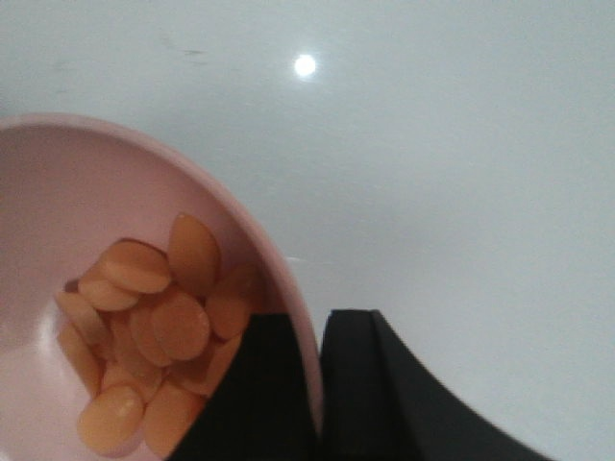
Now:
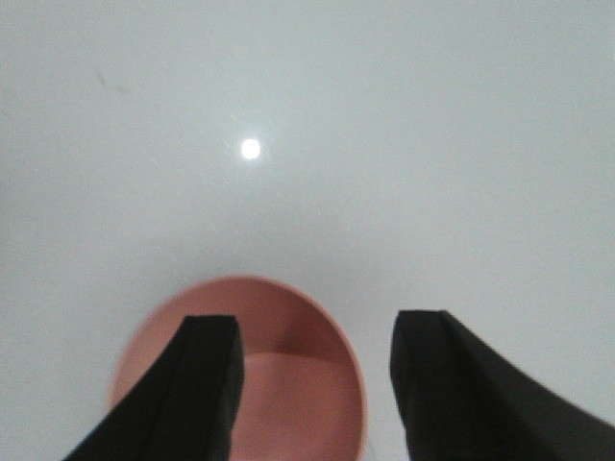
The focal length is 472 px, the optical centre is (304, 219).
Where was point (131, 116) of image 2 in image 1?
[223, 81]
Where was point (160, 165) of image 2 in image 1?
[265, 146]
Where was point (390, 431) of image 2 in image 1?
out of view
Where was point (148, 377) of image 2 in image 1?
on the gripper
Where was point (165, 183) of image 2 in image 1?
[274, 170]
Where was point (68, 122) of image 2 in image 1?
[149, 92]
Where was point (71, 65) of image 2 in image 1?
[144, 15]
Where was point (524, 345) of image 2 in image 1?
out of view
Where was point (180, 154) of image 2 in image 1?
[288, 129]
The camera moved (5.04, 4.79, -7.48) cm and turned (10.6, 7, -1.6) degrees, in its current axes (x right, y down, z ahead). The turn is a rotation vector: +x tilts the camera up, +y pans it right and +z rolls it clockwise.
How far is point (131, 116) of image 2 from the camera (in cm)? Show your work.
Match in image 1: (223, 81)
Lens distortion: small
Corrected for the turn = (223, 81) rotated by (-10.6, -7, 1.6) degrees = (169, 167)
Shift in y = 167 − 116 = 51 px
Pixels from centre = 167 − 219 = -52 px
Depth = (focal length × move down − pixels from centre × move ahead) ÷ shift = (472 × 4.79 − (-52) × (-7.48)) ÷ 51 = (2260.88 − 388.96) ÷ 51 = 1871.92 ÷ 51 = 36.7 cm
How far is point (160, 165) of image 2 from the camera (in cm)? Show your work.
Match in image 1: (265, 146)
Lens distortion: small
Corrected for the turn = (265, 146) rotated by (-10.6, -7, 1.6) degrees = (208, 232)
Shift in y = 232 − 165 = 67 px
Pixels from centre = 232 − 219 = 13 px
Depth = (focal length × move down − pixels from centre × move ahead) ÷ shift = (472 × 4.79 − 13 × (-7.48)) ÷ 67 = (2260.88 − (-97.24)) ÷ 67 = 2358.12 ÷ 67 = 35.2 cm
